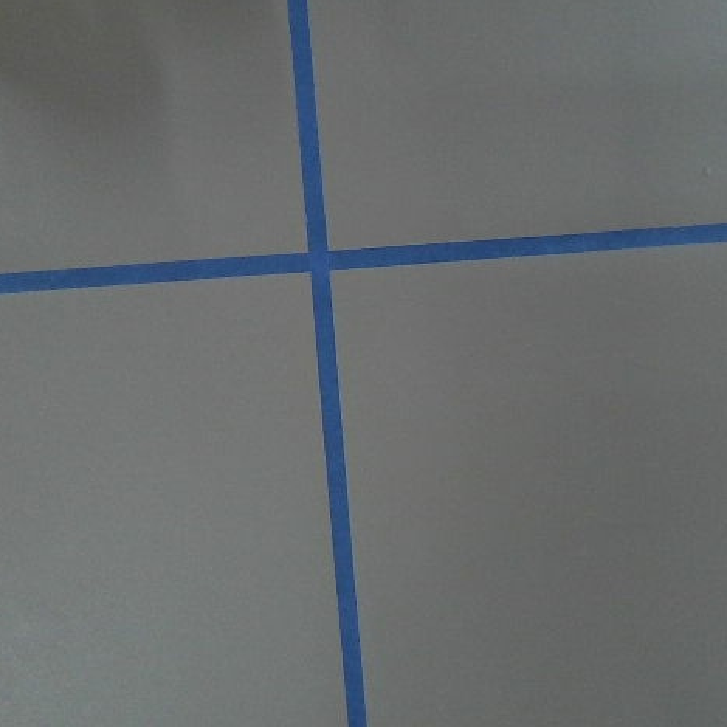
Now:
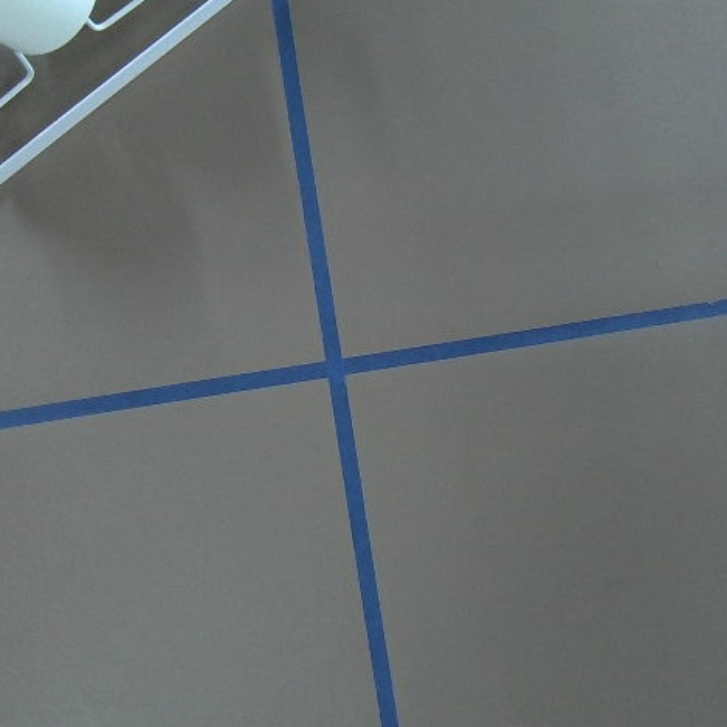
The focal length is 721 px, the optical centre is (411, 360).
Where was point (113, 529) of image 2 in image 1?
[56, 423]
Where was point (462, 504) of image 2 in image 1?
[451, 428]
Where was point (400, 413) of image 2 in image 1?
[390, 319]
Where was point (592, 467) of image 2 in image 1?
[602, 399]
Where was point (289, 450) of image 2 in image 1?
[259, 351]
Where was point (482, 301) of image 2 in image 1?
[497, 197]
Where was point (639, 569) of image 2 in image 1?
[640, 515]
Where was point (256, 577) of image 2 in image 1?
[214, 488]
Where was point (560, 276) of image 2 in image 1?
[590, 176]
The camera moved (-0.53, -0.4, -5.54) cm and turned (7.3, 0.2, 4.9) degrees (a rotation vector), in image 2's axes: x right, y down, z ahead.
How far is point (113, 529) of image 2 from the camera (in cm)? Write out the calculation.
In image 1: (56, 423)
Lens distortion: small
With the camera's turn undone = (56, 423) rotated by (-7.3, -0.2, -4.9) degrees = (56, 548)
Disparity in x = 56 - 113 = -57 px
Pixels from centre = 56 - 411 = -355 px
Depth = (focal length × move right - pixels from centre × move ahead) / disparity = (721 × (-0.53) - (-355) × (-5.54)) / (-57) = (-382.13 - 1966.7) / (-57) = -2348.83 / (-57) = 41.2 cm
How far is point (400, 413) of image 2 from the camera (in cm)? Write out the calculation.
In image 1: (390, 319)
Lens distortion: small
With the camera's turn undone = (390, 319) rotated by (-7.3, -0.2, -4.9) degrees = (388, 413)
Disparity in x = 388 - 400 = -12 px
Pixels from centre = 388 - 411 = -23 px
Depth = (focal length × move right - pixels from centre × move ahead) / disparity = (721 × (-0.53) - (-23) × (-5.54)) / (-12) = (-382.13 - 127.42) / (-12) = -509.55 / (-12) = 42.5 cm
